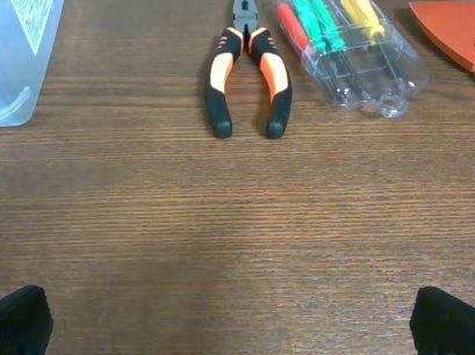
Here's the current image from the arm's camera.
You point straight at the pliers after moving 1.0 cm to the right and 4.5 cm up.
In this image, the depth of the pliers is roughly 28.0 cm.
